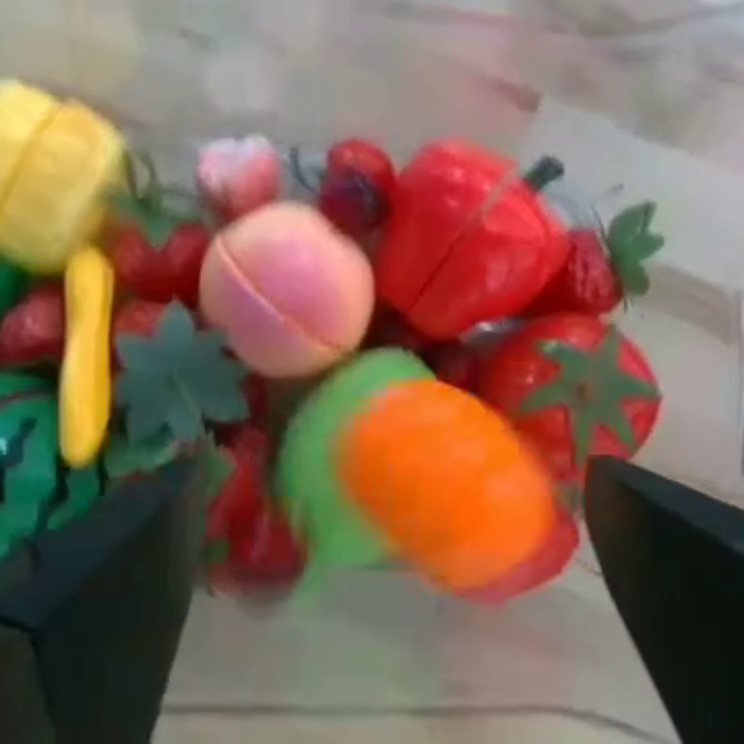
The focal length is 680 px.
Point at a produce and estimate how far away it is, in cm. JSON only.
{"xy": [288, 290], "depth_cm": 19.8}
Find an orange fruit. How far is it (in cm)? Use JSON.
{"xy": [445, 480], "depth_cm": 17.5}
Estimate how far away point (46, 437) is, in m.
0.18
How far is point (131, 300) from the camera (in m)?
0.20
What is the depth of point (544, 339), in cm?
20.6
